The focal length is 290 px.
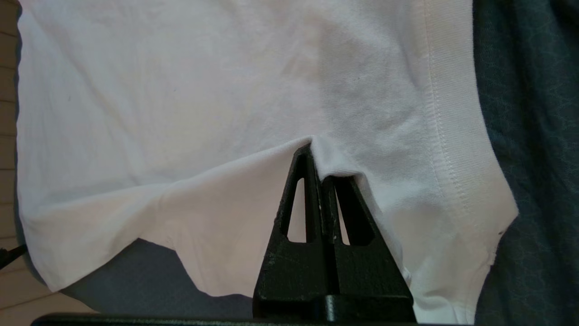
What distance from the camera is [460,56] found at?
14.3 cm

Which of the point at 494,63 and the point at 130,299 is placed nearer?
the point at 494,63

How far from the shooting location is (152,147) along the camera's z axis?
292mm

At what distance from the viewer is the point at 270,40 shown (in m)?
0.208

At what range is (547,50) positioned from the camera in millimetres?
129

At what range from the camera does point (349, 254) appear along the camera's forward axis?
8.0 centimetres

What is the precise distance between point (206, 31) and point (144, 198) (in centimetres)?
16.2

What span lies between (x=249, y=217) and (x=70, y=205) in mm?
316

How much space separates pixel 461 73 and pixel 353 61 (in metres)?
0.058

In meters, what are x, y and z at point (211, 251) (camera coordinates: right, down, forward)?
(-0.062, 0.067, 0.225)

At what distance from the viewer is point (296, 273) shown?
2.97 inches

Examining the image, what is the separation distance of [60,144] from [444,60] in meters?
0.493

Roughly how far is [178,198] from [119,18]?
0.250m

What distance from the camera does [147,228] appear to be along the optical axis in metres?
0.280

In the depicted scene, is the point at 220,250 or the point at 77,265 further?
the point at 77,265

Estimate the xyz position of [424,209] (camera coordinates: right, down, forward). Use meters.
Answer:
(0.064, 0.022, 0.140)

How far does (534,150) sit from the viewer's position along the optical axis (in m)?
0.138

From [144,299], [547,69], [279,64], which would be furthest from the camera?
[144,299]

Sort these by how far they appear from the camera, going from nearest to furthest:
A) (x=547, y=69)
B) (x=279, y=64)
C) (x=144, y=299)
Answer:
(x=547, y=69) → (x=279, y=64) → (x=144, y=299)

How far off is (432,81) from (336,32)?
6.4 cm

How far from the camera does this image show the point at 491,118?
0.150 meters

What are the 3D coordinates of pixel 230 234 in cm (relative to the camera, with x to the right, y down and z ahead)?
(-4.5, 5.2, 21.5)

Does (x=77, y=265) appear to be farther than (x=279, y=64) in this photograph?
Yes
